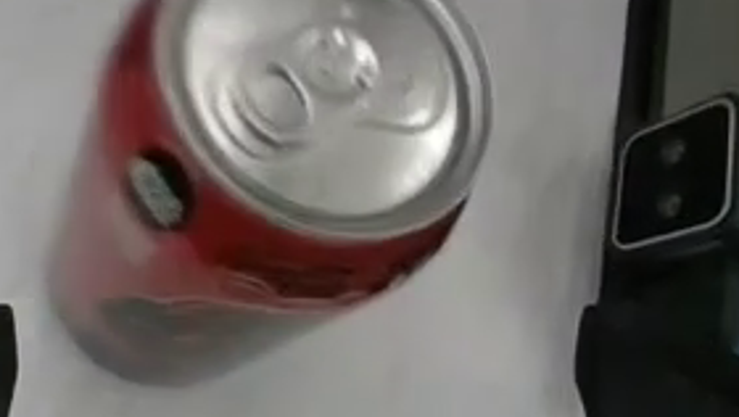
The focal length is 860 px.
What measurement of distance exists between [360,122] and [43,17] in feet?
0.513

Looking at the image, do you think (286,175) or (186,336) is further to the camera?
(186,336)

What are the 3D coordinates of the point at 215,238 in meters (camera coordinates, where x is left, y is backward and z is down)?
(0.023, -0.123, 0.004)

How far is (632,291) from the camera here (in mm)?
290

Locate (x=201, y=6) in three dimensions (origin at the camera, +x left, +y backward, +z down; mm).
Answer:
(25, -122, -29)

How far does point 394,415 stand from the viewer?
25.1 centimetres

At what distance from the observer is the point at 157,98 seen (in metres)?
0.119

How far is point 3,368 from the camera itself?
0.095 meters

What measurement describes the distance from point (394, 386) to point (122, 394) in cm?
7.9

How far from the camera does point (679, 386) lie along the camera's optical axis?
9.2cm

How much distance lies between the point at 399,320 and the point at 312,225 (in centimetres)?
14.6

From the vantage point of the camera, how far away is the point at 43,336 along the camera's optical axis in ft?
0.701

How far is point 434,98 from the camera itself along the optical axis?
0.428 ft

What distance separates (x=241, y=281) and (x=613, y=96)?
0.230m

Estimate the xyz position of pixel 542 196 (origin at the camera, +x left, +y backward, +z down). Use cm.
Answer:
(-5.5, -29.8, -0.4)

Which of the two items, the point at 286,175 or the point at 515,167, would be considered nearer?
the point at 286,175

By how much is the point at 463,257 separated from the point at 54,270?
126 mm

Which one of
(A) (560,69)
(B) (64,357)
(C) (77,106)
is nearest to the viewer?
(B) (64,357)

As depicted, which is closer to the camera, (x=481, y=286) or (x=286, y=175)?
(x=286, y=175)

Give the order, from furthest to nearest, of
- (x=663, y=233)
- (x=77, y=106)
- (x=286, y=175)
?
(x=663, y=233)
(x=77, y=106)
(x=286, y=175)

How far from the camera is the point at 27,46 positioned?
0.236 metres

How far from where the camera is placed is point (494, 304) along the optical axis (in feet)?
0.907
